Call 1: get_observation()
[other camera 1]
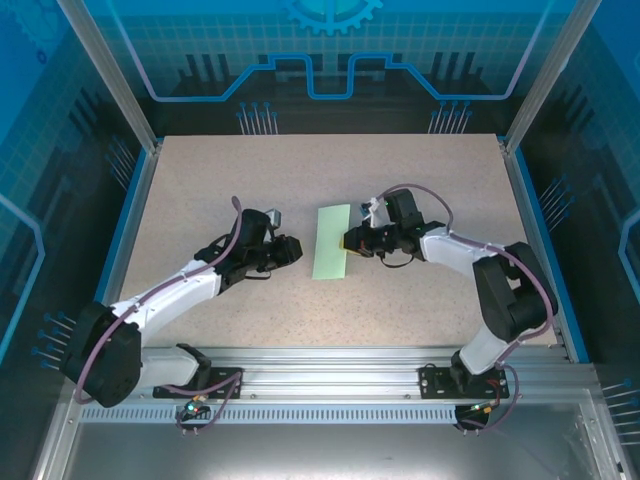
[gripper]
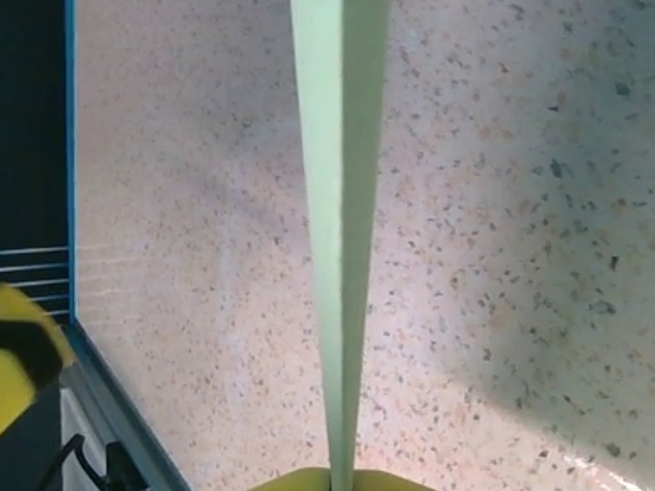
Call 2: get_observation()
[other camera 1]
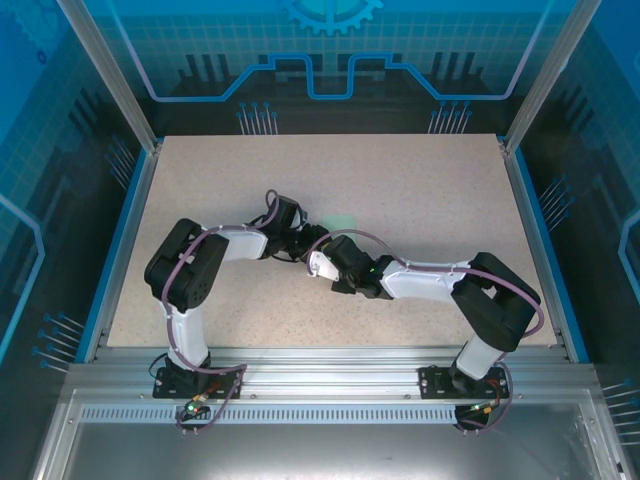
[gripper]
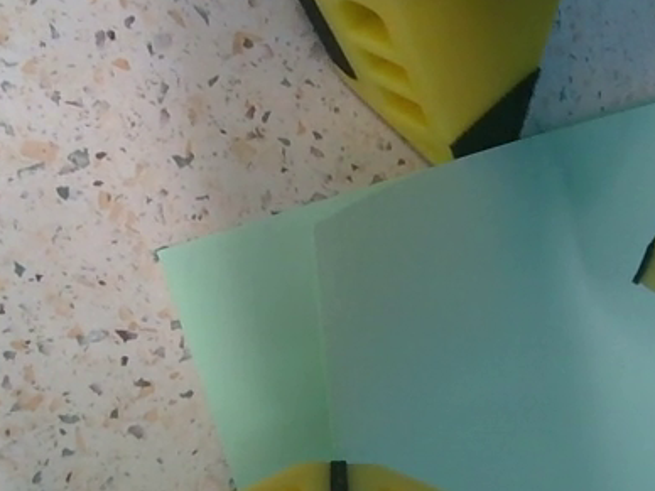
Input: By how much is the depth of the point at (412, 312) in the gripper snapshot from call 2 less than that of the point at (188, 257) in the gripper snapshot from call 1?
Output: 26.2 cm
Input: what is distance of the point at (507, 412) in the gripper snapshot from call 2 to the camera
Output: 14.9 cm
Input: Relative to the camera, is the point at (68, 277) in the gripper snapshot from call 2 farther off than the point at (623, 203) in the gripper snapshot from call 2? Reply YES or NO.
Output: NO
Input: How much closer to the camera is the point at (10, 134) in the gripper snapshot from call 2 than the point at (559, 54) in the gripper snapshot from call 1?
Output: 6.7 cm
